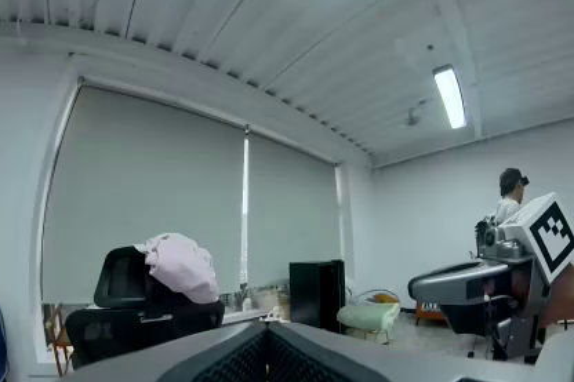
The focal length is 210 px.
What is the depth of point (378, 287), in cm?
346.1
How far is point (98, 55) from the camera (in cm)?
121.3
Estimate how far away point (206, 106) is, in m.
1.982
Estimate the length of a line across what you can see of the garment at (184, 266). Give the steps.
Actual span ≈ 25.0 cm
Edges: (147, 241), (219, 291)
Apparent span = √((219 - 147)² + (291 - 241)²) = 88 px
